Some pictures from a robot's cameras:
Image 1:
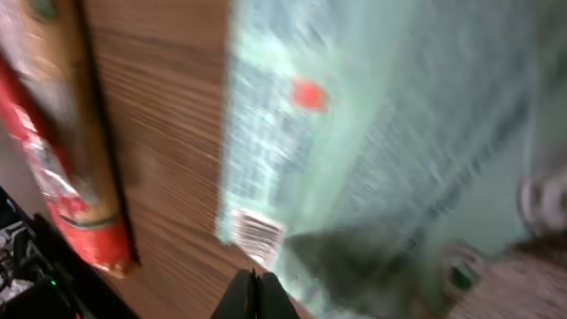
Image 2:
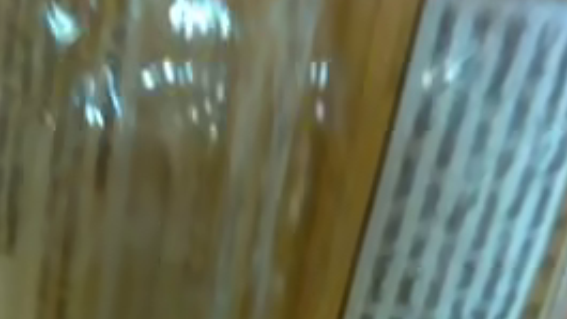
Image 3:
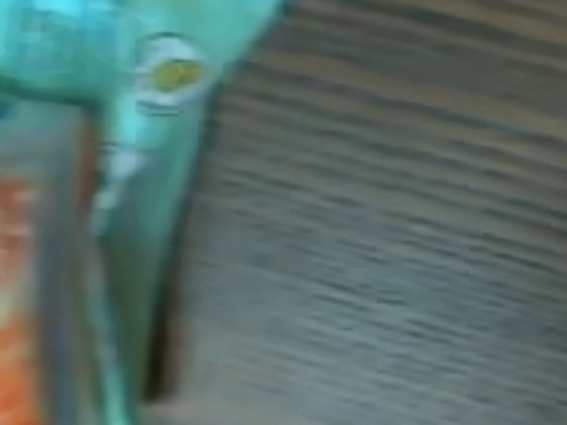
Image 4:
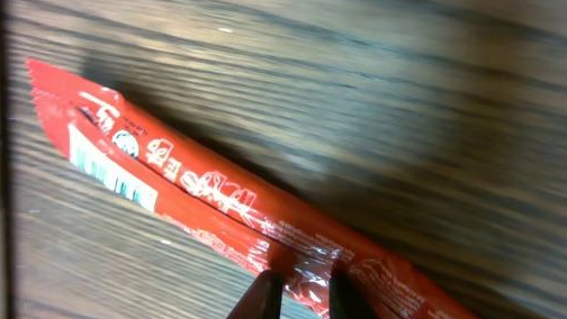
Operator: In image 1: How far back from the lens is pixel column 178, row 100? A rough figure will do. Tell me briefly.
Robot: The camera is 14cm from pixel column 178, row 100.
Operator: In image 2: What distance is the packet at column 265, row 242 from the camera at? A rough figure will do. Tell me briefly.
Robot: The depth is 6cm.
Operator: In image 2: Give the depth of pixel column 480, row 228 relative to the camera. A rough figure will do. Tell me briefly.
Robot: Estimated at 6cm.
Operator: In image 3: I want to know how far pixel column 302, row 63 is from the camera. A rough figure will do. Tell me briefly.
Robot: Approximately 15cm.
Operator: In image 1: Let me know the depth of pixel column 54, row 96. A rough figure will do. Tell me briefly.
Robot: I'd say 16cm.
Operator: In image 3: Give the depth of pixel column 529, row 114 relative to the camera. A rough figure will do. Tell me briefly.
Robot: I'd say 15cm.
